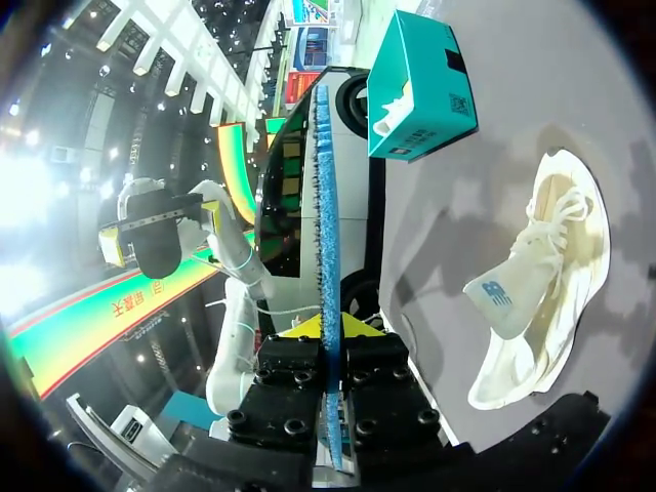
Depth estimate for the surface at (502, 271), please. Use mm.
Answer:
approximately 133 mm
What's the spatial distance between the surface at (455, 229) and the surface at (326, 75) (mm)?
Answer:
approximately 2967 mm
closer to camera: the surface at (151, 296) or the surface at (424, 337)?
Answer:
the surface at (424, 337)
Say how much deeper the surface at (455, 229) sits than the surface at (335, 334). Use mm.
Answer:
approximately 327 mm
